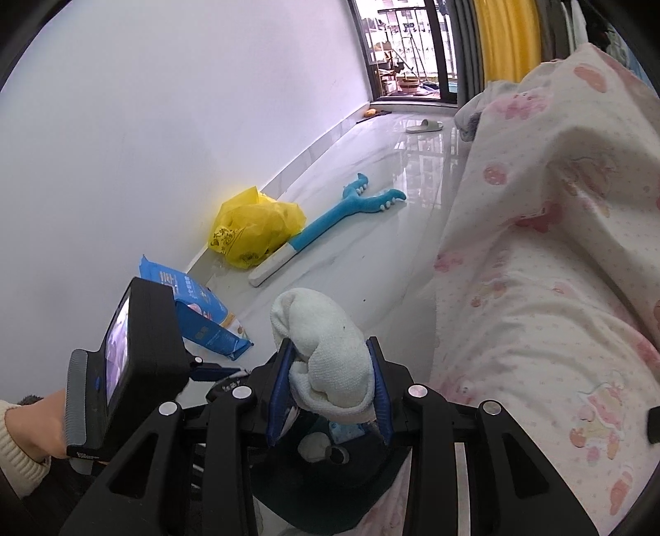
**how far away is the yellow plastic bag at (252, 231) from the blue packet at (194, 305)**
13.6 inches.

**In terms of distance to the camera, which is greater: the pink-patterned white sheet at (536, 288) or the rolled white sock?**
The pink-patterned white sheet.

**Which one's nearer, the yellow plastic bag or the slipper?**
The yellow plastic bag.

**which of the blue long-handled toy and the blue packet does the camera see from farther away**
The blue long-handled toy.

